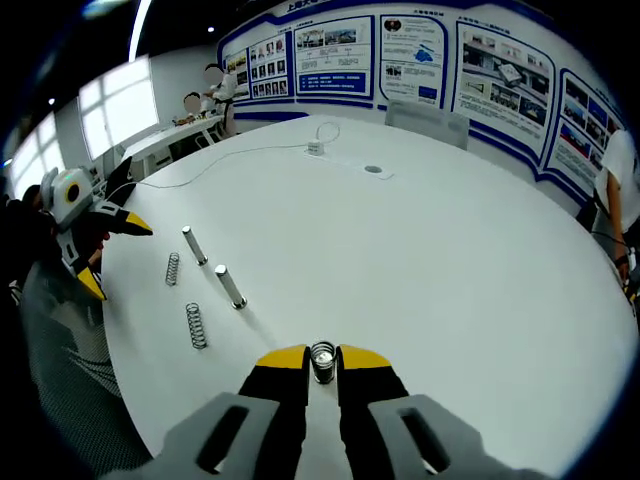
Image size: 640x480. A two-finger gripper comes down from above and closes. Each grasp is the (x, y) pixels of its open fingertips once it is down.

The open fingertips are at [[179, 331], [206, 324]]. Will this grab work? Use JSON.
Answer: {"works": true}

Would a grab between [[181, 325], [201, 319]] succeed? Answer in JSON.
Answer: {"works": true}

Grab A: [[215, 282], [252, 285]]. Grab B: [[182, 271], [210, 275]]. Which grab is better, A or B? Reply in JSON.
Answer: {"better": "A", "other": "misses"}

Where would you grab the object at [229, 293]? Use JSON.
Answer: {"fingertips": [[216, 296], [244, 280]]}

